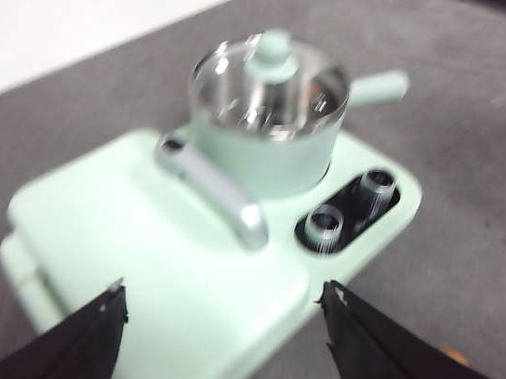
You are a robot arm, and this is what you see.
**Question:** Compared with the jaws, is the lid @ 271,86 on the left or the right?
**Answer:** Right

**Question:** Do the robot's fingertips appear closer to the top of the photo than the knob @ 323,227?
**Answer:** No

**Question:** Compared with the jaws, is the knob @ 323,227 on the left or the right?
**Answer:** Right

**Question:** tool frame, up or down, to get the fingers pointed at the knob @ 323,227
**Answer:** Down

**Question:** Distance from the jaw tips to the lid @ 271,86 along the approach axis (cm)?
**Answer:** About 30.7 centimeters

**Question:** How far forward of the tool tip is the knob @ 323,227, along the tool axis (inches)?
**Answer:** About 9.7 inches

